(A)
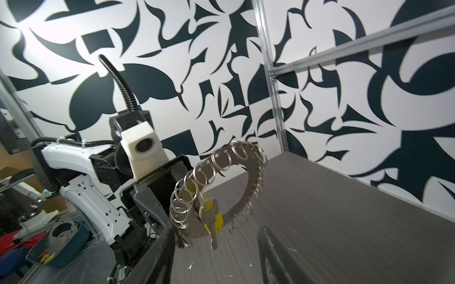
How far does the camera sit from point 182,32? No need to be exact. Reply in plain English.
Roughly 27 inches.
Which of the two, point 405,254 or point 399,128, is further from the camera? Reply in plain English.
Point 399,128 lies farther out.
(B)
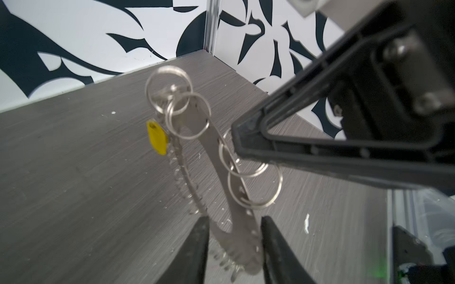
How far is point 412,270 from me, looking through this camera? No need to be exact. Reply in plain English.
I'd say 11 inches.
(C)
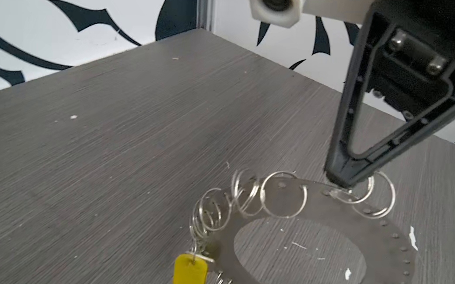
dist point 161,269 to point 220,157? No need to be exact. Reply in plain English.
Roughly 6 inches in a straight line.
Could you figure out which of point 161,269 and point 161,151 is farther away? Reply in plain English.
Point 161,151 is more distant.
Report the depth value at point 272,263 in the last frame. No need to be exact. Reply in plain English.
It's about 11 inches away.
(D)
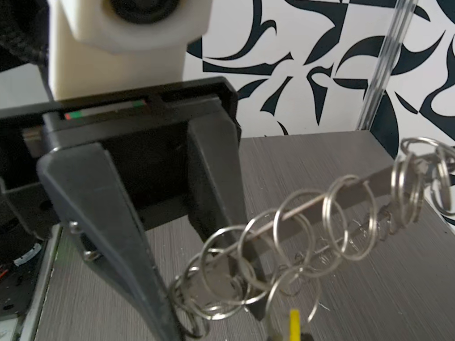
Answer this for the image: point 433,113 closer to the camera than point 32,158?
Nope
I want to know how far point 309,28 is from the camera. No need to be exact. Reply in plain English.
The depth is 27 inches.
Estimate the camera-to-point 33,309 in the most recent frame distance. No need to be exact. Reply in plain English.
I'd estimate 18 inches.
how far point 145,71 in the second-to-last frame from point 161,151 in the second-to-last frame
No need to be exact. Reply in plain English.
It's about 8 inches.
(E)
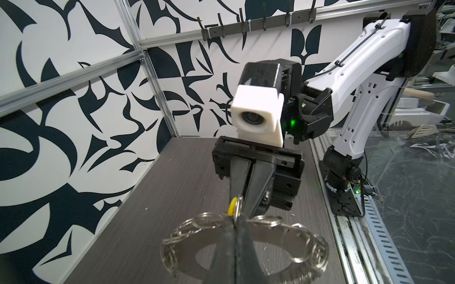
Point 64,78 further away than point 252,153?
Yep
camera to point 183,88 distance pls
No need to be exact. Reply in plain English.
Maybe 31 inches.
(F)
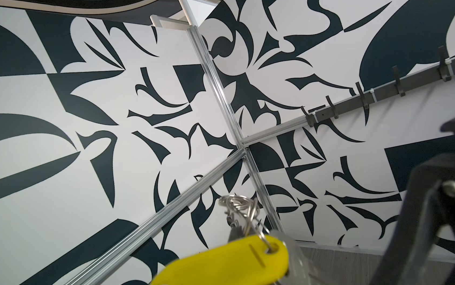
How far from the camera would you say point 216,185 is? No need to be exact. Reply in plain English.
Maybe 26 inches.
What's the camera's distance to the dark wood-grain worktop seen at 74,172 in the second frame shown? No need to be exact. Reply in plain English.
The camera is 10 inches from the dark wood-grain worktop seen at 74,172 in the second frame shown.
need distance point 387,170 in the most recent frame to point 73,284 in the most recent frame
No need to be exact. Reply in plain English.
31 inches
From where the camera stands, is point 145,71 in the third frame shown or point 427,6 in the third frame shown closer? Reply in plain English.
Going with point 427,6 in the third frame shown.
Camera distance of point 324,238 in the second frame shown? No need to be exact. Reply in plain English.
About 12 inches from the camera.
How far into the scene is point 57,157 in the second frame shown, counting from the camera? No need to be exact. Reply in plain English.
11 inches, roughly.
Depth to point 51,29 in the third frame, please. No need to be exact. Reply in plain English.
About 20 inches.
